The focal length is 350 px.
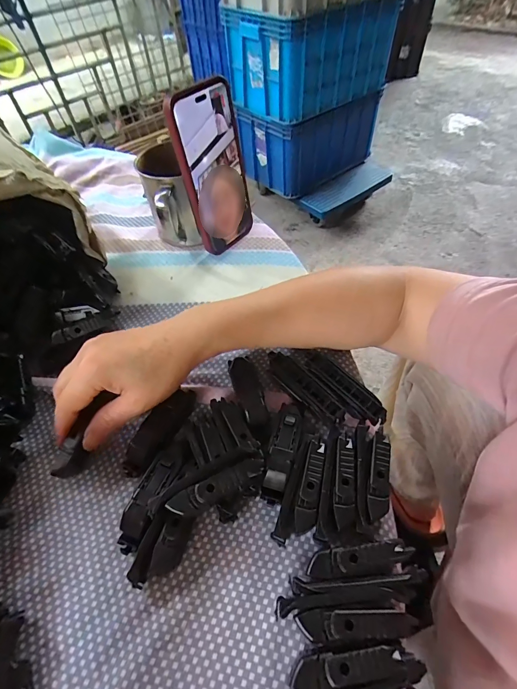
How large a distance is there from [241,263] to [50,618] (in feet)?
1.128

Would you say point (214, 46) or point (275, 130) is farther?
point (214, 46)

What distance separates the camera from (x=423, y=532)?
622mm

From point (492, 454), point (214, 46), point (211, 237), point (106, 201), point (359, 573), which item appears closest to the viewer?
point (359, 573)

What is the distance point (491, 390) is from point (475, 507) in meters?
0.121

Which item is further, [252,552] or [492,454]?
[492,454]

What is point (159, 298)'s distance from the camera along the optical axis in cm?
37.8

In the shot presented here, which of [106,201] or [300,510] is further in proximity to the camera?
[106,201]

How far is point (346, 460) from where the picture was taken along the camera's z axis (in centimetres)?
24.4

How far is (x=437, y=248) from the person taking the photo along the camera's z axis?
1.657 metres

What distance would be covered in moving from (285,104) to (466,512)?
1556 millimetres

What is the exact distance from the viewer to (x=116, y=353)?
244 mm

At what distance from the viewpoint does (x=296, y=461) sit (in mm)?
246

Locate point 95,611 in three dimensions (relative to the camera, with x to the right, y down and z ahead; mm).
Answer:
(-102, 168, 217)

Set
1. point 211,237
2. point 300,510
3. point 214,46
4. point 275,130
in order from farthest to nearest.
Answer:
point 214,46 > point 275,130 > point 211,237 > point 300,510

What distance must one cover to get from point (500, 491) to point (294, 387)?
0.604 ft

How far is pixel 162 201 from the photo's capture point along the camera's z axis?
359 millimetres

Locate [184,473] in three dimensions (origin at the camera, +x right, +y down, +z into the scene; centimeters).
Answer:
(-5.4, 9.3, 24.9)

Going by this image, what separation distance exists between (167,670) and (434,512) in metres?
0.574

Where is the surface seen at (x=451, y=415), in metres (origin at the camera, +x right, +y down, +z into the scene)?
(0.222, 0.082, 0.399)

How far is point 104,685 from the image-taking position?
0.197 metres

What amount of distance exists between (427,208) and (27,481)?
6.888 feet

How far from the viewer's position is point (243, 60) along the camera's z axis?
4.735ft
